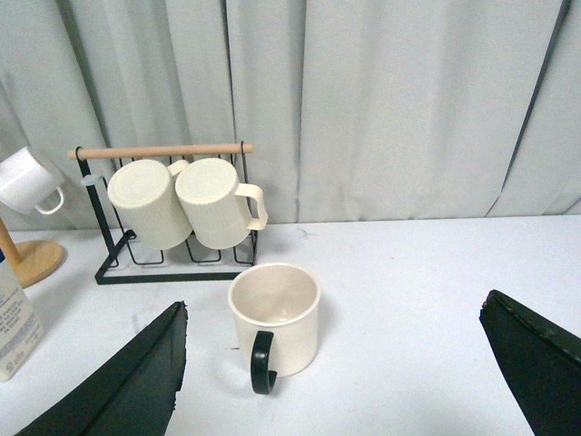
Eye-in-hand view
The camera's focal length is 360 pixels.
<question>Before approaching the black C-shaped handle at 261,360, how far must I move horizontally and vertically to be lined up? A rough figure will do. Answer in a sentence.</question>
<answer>To face the black C-shaped handle at 261,360 head-on, the hand should translate 0.03 metres to the left and 0.19 metres down.</answer>
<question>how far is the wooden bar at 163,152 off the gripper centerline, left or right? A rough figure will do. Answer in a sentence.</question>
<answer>With respect to the gripper tips, the lateral displacement of the wooden bar at 163,152 is 0.18 metres to the left.</answer>
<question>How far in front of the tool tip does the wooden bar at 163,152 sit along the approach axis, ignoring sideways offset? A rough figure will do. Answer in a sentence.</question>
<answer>Moving straight along its axis, the tool tip reaches the level of the wooden bar at 163,152 after 0.39 metres.</answer>
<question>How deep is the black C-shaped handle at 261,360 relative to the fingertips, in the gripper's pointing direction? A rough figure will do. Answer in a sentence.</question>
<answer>Projected onto the approach axis, the distance from the fingertips to the black C-shaped handle at 261,360 comes to 0.14 metres.</answer>
